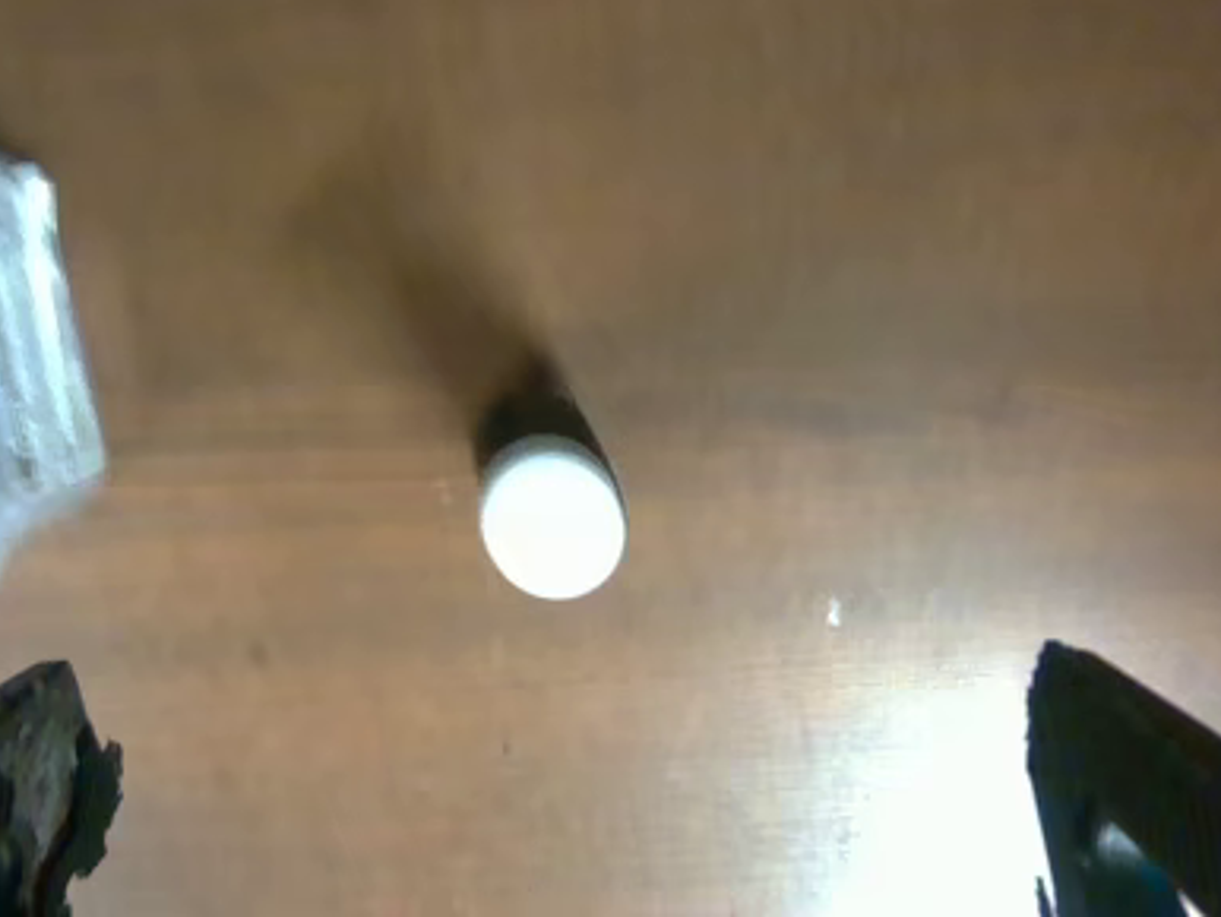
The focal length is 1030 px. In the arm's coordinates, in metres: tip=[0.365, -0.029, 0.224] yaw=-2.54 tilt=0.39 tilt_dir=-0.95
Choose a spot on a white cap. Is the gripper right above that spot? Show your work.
White cap: pixel (551, 510)
Going straight down, the gripper lands at: (525, 472)
Gap right in the image ≈ 0.007 m
Gap up in the image ≈ -0.008 m
Image right, in the arm's axes = (cos(yaw), sin(yaw)) = (cos(-2.54), sin(-2.54)) = (-0.824, -0.566)
Image up, in the arm's axes = (-sin(yaw), cos(yaw)) = (0.566, -0.824)
Move = gap right × image right + gap up × image up = 0.007 × (-0.824, -0.566) + (-0.008) × (0.566, -0.824) = (-0.010, 0.003) m
Goal = tip + move = (0.365, -0.029) + (-0.010, 0.003) = (0.355, -0.026) m
Distance to move = √((-0.010)² + 0.003²) = 0.010 m
Lined up (within 0.02 m)? 0.010 < 0.02, so yes
